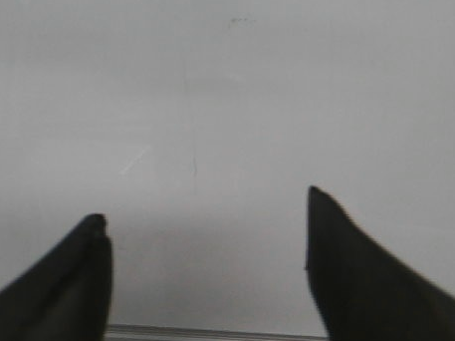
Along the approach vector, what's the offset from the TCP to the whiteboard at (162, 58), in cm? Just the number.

16.9

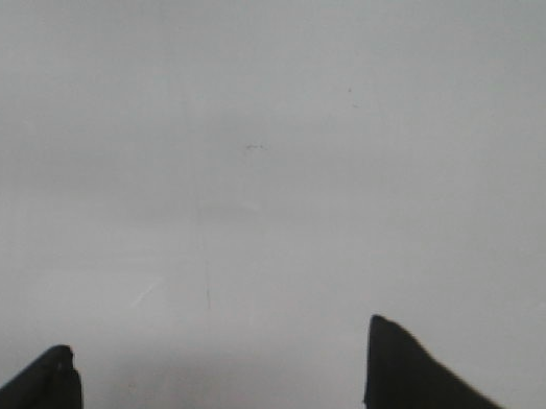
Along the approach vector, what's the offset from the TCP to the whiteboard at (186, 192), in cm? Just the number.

17.0

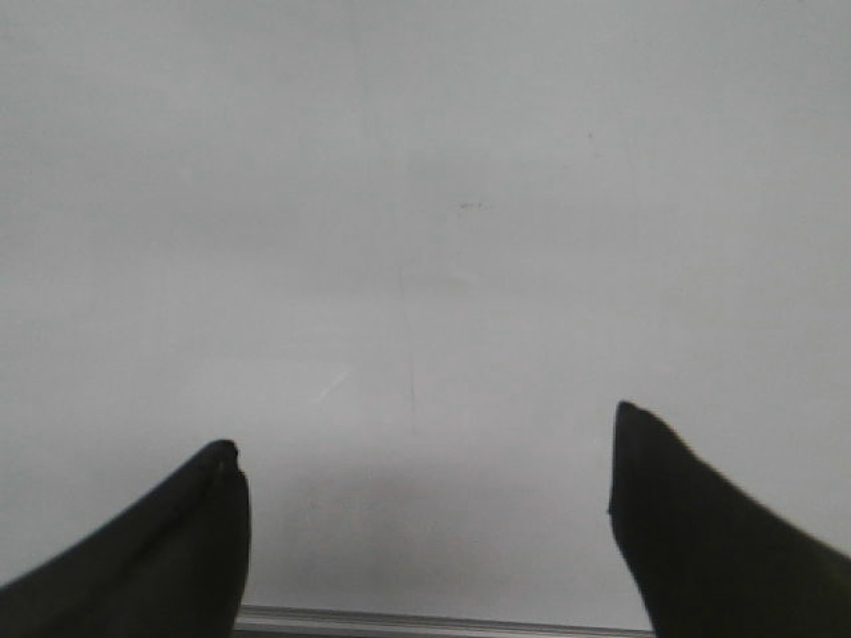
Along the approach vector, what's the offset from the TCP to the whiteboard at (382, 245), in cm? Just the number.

16.9

